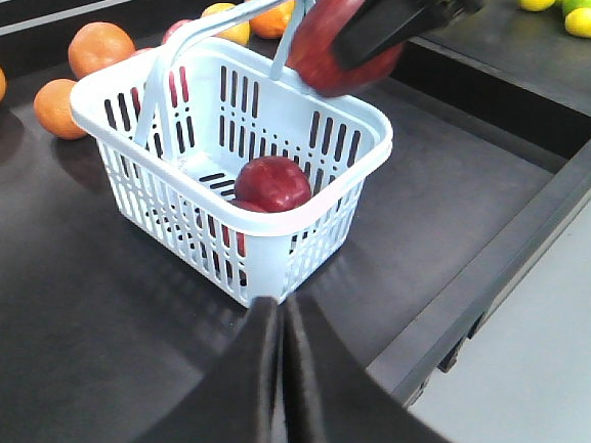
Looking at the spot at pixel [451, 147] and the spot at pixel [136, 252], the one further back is the spot at pixel [451, 147].
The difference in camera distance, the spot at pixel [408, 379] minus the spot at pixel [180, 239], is -115 millimeters.
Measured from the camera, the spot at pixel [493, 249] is 455 millimeters away.
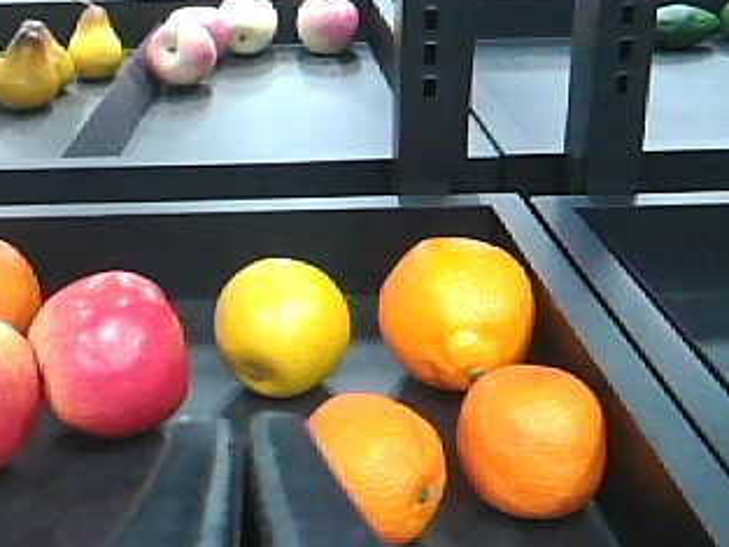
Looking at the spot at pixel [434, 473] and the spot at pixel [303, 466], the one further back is the spot at pixel [434, 473].
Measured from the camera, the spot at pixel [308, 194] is 949 millimeters away.
